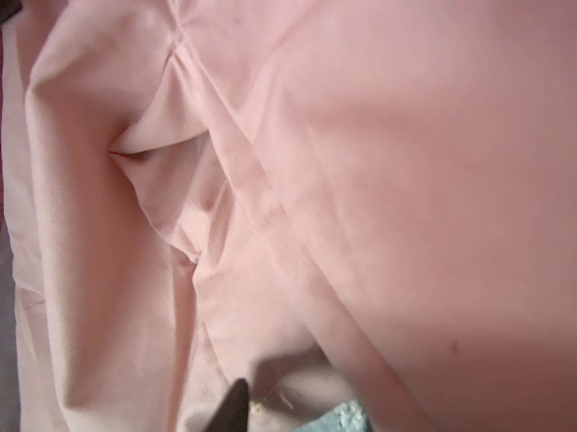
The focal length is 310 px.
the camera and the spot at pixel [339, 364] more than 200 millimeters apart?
No.

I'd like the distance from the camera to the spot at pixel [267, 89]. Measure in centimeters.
9 centimeters.

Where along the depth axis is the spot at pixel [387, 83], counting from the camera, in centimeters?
7 centimeters.

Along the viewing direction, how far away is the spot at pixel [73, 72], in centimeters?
12 centimeters.

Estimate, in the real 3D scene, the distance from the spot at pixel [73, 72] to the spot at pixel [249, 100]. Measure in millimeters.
71 millimeters.

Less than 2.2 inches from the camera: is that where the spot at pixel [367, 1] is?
No.

